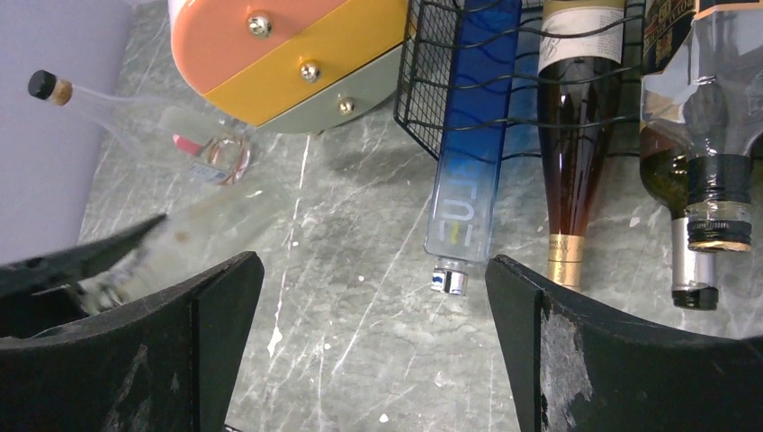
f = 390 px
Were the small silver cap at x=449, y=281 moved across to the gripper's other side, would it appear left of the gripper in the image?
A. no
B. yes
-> B
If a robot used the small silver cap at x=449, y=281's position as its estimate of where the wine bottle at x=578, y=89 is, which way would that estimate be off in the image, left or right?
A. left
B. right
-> A
